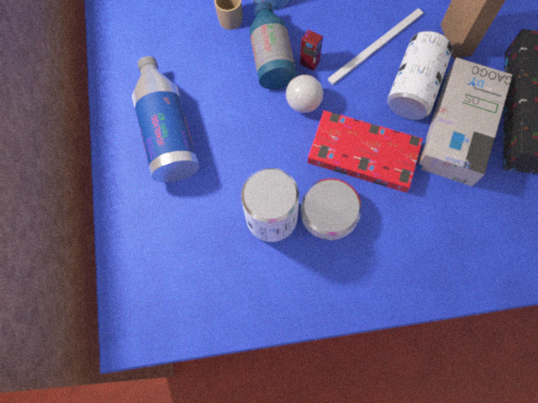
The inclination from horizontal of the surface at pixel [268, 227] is 90°.
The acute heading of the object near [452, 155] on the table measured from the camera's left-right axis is 69°.
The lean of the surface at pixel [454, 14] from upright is 0°.
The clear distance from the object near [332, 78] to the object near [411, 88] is 3.9 centimetres.
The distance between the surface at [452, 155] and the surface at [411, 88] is 11.4 centimetres.
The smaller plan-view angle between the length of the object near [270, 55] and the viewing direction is 5°.
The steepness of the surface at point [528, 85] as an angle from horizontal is 0°.
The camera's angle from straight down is 18°.
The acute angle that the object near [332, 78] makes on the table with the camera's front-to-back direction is 54°.
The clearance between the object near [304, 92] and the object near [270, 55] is 0.5 centimetres.
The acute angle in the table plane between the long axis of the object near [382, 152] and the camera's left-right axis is 19°.
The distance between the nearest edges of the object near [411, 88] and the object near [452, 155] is 0.7 centimetres.
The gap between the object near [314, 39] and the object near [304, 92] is 3.2 centimetres.
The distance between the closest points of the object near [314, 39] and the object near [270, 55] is 1.3 centimetres.
